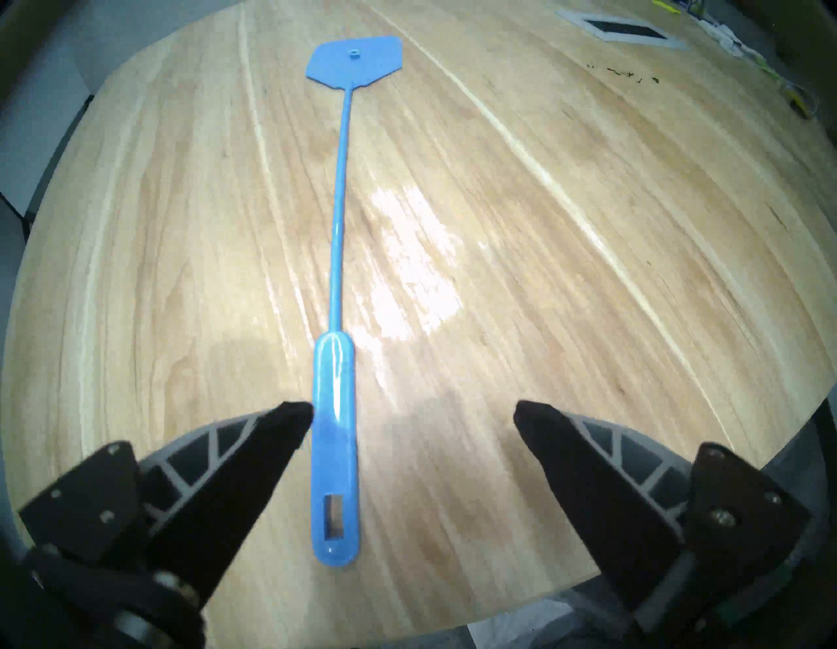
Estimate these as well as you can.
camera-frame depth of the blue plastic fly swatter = 31.1 centimeters.
